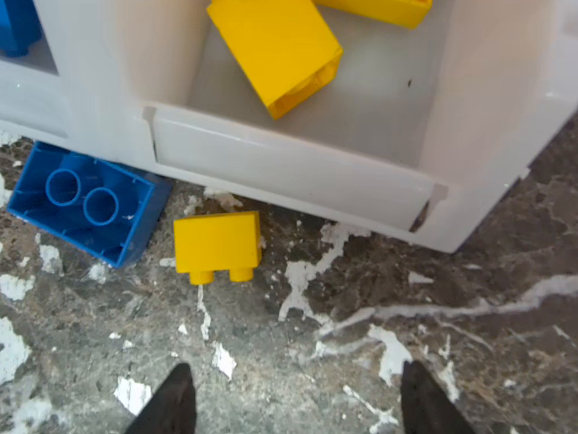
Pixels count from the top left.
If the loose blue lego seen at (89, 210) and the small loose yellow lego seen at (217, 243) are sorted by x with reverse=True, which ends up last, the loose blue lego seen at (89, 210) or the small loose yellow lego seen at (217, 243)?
the loose blue lego
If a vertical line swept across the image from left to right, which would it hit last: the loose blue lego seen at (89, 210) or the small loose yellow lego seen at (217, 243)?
the small loose yellow lego
